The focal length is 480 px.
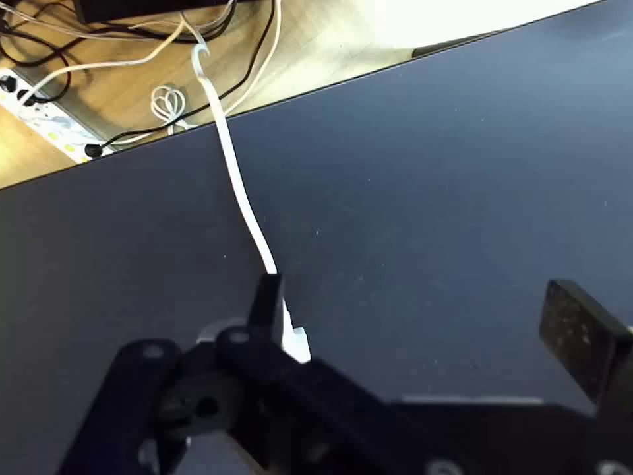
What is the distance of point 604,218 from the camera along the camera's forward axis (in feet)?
1.81

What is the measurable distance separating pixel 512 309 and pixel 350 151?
0.908 ft

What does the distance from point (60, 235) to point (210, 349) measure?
1.352ft

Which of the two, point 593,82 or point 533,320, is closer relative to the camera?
point 593,82

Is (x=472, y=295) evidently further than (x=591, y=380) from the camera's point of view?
Yes

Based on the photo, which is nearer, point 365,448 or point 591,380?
point 365,448

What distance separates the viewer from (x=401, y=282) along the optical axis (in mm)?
536

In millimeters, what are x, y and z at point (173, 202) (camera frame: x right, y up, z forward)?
(-139, 34, 472)

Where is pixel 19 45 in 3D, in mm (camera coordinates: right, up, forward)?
(-660, 426, 1091)

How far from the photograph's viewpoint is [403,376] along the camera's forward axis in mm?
575

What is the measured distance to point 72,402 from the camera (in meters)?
0.52

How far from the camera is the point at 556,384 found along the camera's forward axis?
614 millimetres

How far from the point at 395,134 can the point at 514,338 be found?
0.964 ft

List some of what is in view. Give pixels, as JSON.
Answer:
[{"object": "cable", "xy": [239, 190]}]

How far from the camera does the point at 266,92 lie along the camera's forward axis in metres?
1.18

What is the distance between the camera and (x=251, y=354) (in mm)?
109

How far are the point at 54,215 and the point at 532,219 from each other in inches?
19.41

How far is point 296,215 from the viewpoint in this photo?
49.3cm
